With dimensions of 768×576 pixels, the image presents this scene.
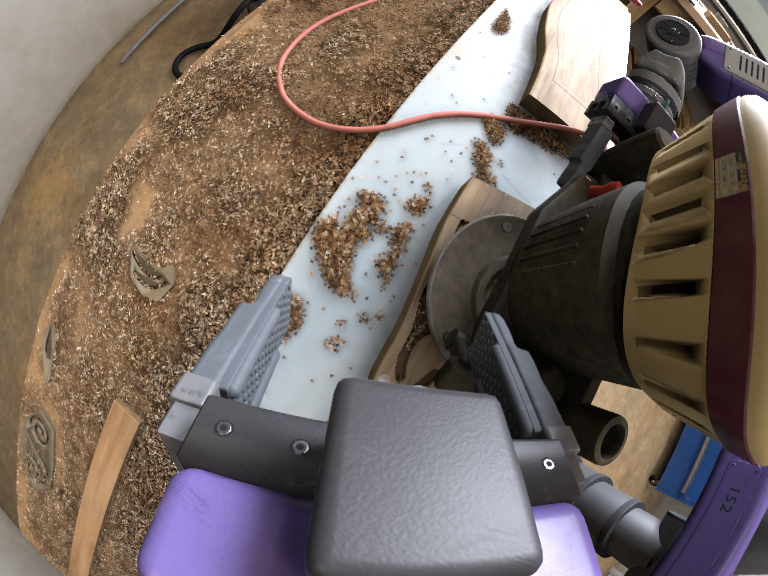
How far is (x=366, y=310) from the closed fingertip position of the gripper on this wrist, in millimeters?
142

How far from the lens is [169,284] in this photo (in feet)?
0.910

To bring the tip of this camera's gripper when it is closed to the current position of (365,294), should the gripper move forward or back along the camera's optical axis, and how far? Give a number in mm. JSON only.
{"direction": "forward", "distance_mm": 142}

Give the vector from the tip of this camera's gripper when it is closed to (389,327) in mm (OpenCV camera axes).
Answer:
(5, 22, 144)

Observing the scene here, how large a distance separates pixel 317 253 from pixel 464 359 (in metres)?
0.174

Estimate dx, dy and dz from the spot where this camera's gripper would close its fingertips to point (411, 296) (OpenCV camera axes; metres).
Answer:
(0.024, -0.008, 0.132)

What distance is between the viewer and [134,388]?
0.876 feet

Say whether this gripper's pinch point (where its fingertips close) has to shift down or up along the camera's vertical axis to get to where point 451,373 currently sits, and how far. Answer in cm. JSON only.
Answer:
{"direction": "down", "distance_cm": 2.8}

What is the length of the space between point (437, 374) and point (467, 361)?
0.022 m

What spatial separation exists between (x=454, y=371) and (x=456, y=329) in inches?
2.13

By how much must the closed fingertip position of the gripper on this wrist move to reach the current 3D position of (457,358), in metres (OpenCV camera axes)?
(0.037, 0.021, 0.002)

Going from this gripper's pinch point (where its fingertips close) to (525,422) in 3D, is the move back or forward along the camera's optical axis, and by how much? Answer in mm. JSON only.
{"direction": "back", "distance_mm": 65}

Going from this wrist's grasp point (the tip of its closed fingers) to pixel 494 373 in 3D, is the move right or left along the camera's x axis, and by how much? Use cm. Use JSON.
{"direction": "right", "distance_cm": 4.6}

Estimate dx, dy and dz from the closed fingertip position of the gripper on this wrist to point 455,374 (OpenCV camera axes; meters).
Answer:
(0.036, 0.029, -0.002)

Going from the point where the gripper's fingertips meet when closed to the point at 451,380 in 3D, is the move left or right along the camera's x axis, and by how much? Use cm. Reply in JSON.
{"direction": "right", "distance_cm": 3.4}

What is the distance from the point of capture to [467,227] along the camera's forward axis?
0.280 meters

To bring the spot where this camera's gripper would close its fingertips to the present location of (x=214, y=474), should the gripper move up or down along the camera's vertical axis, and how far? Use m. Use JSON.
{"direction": "down", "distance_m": 0.023}

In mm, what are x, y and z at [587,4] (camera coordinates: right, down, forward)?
(417, -581, 373)

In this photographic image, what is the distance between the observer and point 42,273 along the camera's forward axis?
2.779 ft

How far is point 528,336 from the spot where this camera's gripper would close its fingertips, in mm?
96
